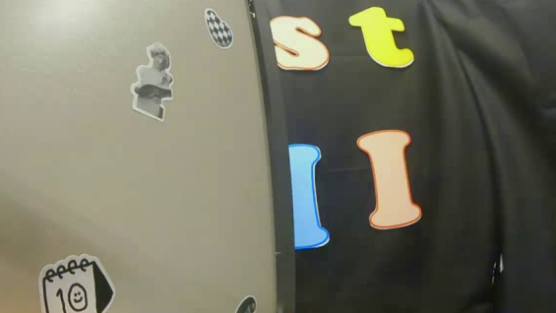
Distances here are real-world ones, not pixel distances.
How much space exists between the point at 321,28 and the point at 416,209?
26.74 inches

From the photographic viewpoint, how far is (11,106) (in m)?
0.102

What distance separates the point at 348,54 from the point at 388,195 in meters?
0.488

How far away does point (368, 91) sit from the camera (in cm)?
89.3

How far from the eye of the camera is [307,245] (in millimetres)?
754

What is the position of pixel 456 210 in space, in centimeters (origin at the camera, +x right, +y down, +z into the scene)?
(51.0, 14.4, 77.4)

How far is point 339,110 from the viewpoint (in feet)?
2.849

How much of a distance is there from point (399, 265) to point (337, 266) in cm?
17.5

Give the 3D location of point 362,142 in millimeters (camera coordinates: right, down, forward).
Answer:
(233, -48, 845)

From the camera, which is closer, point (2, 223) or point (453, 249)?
point (2, 223)

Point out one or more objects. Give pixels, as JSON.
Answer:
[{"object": "cabinet door", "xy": [84, 180]}]

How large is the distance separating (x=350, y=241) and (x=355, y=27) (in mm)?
763

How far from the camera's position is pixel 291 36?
935 mm

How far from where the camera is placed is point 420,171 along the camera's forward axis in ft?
2.695

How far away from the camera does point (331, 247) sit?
759mm

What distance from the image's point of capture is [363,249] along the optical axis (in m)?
0.762

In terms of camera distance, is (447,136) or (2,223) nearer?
(2,223)

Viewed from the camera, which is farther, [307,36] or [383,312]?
[307,36]
